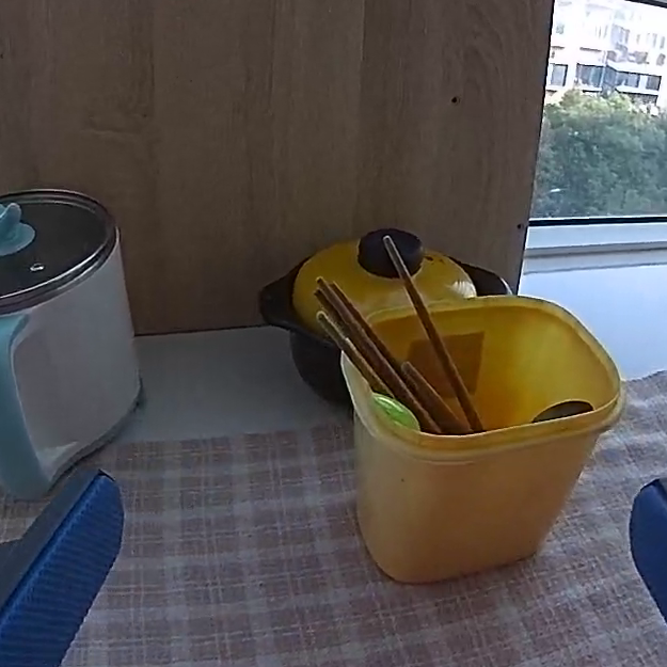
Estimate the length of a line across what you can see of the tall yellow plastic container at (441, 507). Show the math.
True size ~ 16.7 cm
Opposite edges: (475, 299), (500, 565)
Size in the image = sqrt((500 - 475)**2 + (565 - 299)**2) = 267 px
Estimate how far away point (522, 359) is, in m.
0.42
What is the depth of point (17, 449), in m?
0.35
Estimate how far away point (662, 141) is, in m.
0.77
